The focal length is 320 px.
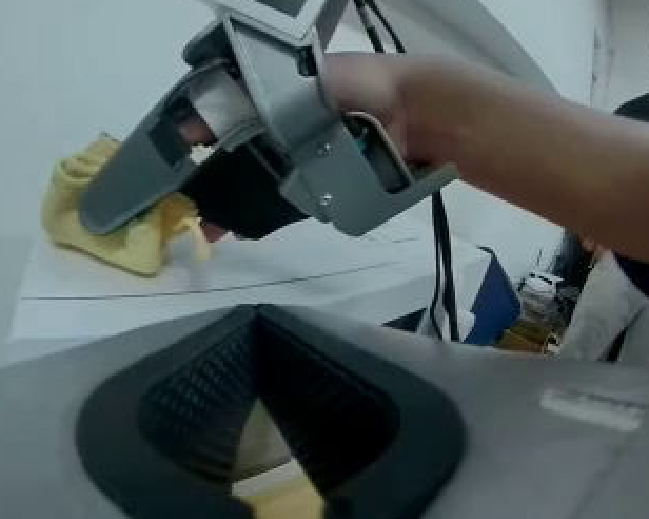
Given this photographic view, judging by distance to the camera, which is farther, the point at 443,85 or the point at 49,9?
the point at 49,9

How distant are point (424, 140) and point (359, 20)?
26.58 inches

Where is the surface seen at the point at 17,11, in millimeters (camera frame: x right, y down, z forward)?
(-433, -327, 222)

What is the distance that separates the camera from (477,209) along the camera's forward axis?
1.359 m

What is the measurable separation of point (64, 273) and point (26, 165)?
39.0cm

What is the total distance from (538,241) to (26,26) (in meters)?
3.022

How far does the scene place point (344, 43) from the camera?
61.8 centimetres

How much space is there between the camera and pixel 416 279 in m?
0.278

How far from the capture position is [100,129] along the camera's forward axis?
0.388 metres

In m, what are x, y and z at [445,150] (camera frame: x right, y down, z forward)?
(0.062, -0.051, 0.154)

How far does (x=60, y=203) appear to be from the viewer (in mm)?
131

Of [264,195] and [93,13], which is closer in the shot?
[264,195]

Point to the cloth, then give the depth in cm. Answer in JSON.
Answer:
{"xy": [131, 247], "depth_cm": 15.1}

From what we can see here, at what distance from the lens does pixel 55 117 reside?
1.101 ft

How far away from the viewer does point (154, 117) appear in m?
0.111

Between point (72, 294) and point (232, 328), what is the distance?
0.334 feet

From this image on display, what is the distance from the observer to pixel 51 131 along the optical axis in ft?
1.120

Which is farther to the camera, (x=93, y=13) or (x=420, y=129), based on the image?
(x=93, y=13)
